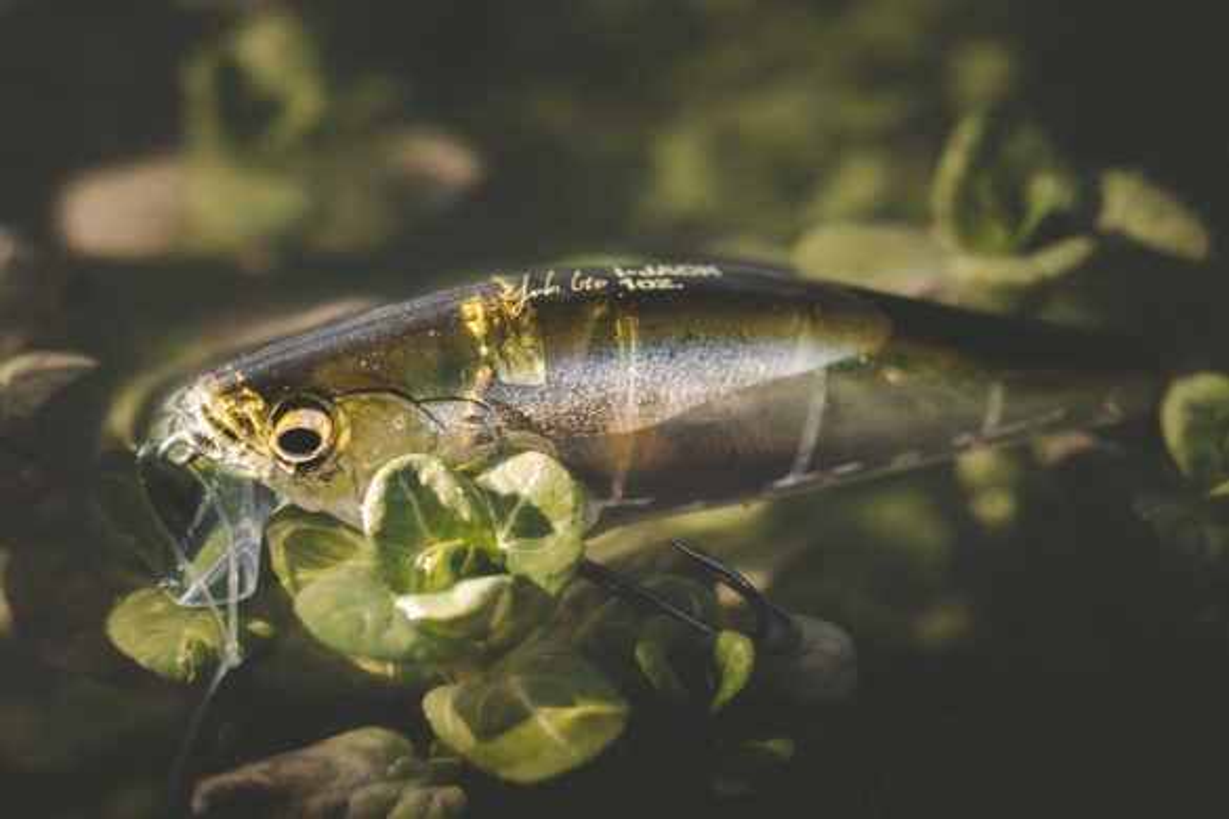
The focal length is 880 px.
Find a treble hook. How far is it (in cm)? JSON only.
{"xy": [679, 614], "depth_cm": 10.0}
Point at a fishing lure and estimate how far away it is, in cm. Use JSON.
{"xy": [643, 391], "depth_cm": 10.6}
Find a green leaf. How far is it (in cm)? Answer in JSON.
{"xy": [530, 715], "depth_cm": 8.8}
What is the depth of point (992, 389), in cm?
12.3
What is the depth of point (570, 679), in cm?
9.1
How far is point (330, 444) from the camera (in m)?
0.097
